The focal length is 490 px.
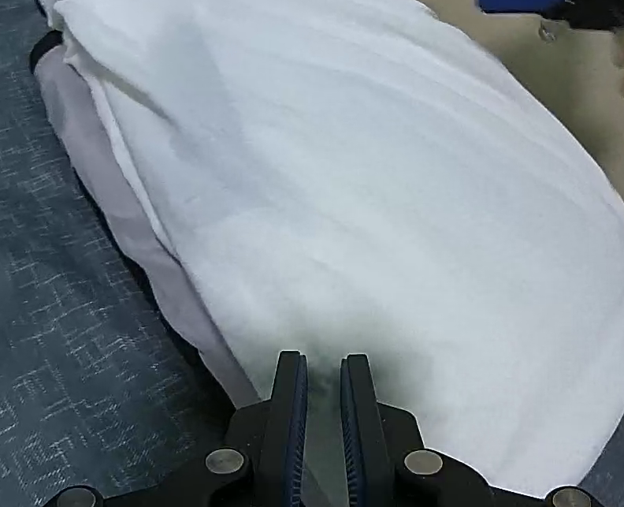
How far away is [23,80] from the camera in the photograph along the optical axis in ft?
0.911

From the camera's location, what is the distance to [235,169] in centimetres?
15.4

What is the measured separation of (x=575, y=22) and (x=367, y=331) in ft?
0.876

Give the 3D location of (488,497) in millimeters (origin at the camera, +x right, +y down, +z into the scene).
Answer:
(28, 40, 67)

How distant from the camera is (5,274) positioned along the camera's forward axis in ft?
0.682

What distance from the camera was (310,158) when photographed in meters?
0.164

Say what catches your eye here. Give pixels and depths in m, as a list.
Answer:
- white garment [320,173]: 0.162 m

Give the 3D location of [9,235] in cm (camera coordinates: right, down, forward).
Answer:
(-16.2, -0.8, 22.1)

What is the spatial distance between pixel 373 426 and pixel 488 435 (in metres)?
0.059

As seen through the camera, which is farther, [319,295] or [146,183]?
[146,183]

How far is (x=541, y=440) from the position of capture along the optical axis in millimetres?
137

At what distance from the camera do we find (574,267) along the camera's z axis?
0.584ft

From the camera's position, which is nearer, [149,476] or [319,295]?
[319,295]

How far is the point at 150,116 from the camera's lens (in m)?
0.169

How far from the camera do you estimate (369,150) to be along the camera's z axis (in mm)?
177

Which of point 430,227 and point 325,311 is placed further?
point 430,227

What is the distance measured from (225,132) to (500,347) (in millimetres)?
117

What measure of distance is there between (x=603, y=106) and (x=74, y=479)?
0.445m
